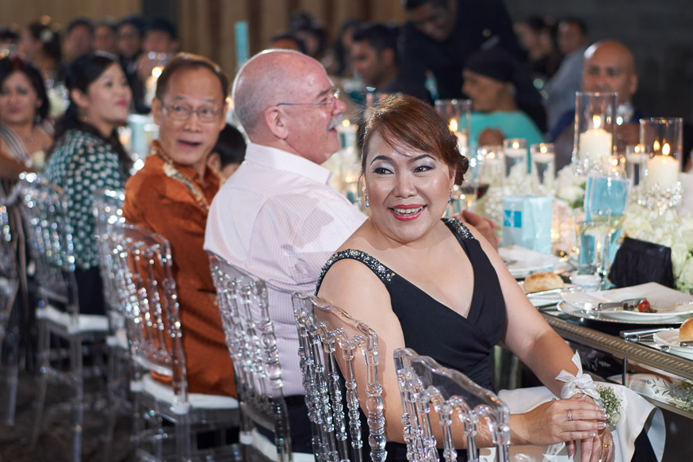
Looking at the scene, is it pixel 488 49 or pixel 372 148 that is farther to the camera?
pixel 488 49

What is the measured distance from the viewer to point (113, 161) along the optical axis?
11.8 ft

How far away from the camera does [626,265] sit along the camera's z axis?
253 cm

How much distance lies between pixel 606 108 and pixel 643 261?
0.91 metres

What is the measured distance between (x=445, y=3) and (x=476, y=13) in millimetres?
359

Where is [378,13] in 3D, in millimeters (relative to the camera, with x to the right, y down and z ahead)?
(436, -2948, 12300)

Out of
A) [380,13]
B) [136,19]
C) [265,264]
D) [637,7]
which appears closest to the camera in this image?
[265,264]

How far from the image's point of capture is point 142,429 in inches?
120

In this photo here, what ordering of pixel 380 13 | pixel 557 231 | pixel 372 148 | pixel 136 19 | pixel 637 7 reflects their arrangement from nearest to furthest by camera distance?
pixel 372 148 → pixel 557 231 → pixel 637 7 → pixel 136 19 → pixel 380 13

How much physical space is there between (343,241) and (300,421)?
1.58ft

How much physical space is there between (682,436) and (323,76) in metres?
1.67

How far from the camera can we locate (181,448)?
2.71m

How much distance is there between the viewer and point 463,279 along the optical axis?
1.99 m

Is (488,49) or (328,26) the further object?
(328,26)

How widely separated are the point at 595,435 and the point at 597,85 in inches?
122

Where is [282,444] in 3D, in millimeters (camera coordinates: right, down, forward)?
(-157, 527, 2216)

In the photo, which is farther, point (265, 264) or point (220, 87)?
point (220, 87)

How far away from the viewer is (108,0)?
14809 millimetres

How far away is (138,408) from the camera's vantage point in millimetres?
3012

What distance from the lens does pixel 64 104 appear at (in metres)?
6.62

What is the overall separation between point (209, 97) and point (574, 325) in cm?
157

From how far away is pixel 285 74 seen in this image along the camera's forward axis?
257 cm

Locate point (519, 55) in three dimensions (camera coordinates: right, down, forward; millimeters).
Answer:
(1172, -1191, 6132)
